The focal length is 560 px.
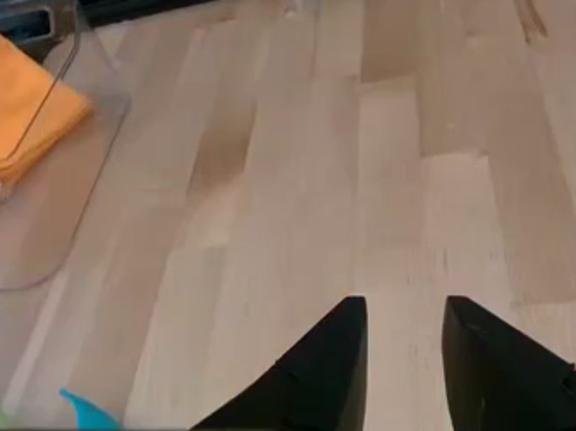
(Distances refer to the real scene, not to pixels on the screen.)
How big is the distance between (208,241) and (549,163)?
0.805 feet

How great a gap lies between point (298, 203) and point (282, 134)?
0.081 meters

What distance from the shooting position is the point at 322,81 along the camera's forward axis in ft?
1.632

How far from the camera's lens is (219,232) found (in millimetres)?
417

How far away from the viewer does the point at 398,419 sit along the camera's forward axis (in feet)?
0.936

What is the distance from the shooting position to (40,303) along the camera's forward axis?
1.404ft

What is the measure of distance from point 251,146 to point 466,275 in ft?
0.715

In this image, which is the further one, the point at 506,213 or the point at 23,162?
the point at 23,162

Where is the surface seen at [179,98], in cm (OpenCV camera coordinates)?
(-10.1, -11.1, 54.8)

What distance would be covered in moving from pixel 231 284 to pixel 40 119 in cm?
26.3

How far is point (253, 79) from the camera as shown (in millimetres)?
532

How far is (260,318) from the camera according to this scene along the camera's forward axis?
356mm

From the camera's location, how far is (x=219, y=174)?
459 millimetres

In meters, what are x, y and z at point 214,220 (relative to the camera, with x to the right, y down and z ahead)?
(-0.054, 0.004, 0.426)

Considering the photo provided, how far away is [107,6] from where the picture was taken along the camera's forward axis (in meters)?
0.699

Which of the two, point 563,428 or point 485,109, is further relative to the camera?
point 485,109

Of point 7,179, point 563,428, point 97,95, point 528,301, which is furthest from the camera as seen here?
point 97,95

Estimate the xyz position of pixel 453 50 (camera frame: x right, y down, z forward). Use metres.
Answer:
(0.142, -0.142, 0.468)

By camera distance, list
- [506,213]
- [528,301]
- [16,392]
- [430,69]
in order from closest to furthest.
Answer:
[528,301] < [506,213] < [16,392] < [430,69]

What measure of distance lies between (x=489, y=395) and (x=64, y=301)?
397 millimetres

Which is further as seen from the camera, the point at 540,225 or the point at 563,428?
the point at 540,225

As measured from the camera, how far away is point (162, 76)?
0.586m

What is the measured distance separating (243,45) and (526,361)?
0.546 metres
